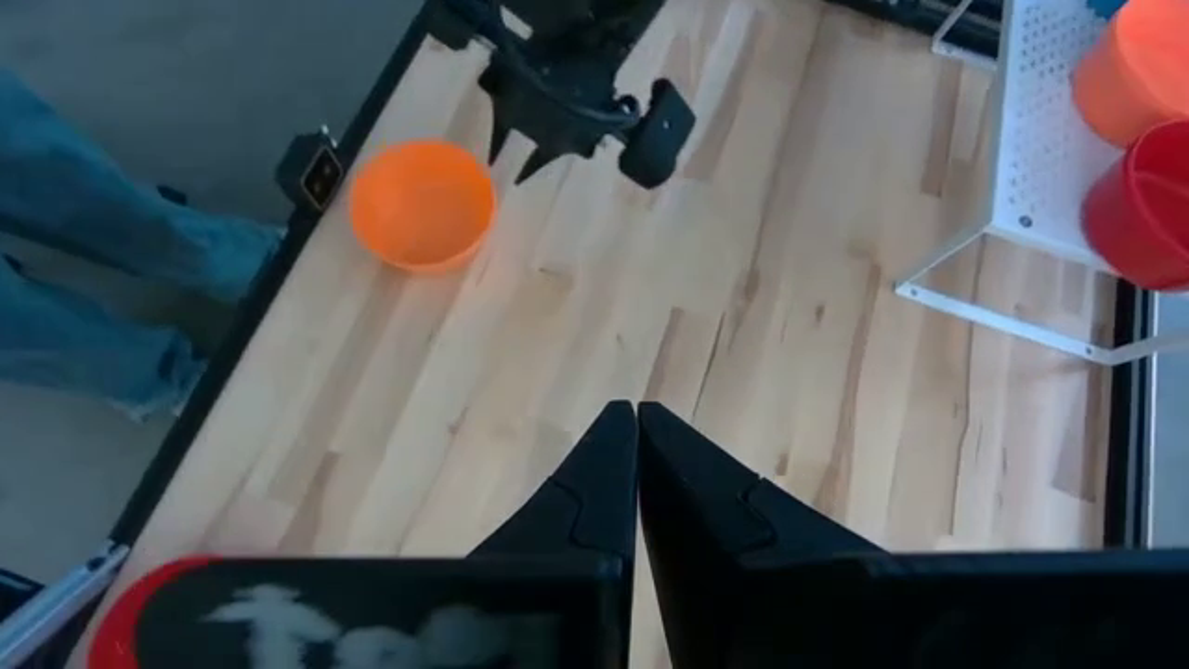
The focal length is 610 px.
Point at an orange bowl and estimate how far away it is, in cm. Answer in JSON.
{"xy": [422, 188], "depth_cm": 54.1}
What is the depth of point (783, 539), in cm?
6.2
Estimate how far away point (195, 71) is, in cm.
151.8
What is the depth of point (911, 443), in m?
0.515
